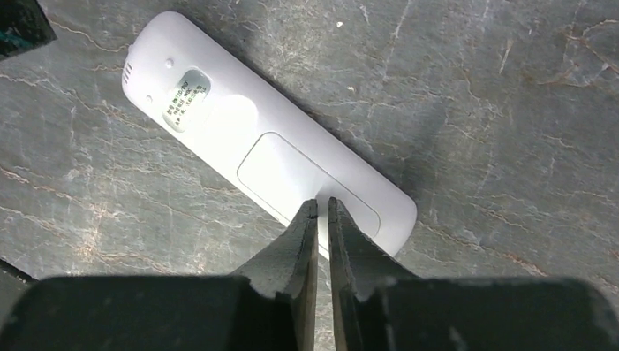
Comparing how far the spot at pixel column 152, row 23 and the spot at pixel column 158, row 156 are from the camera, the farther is the spot at pixel column 158, row 156.
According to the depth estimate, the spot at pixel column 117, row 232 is 218 mm from the camera.
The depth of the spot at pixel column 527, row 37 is 137 mm.
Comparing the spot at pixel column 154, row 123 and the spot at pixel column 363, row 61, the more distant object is the spot at pixel column 154, row 123.
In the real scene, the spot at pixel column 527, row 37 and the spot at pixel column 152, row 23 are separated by 148 mm, point to point.
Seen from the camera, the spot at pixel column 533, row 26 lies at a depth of 135 mm.
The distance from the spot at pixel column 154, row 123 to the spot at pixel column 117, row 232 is 71 mm.
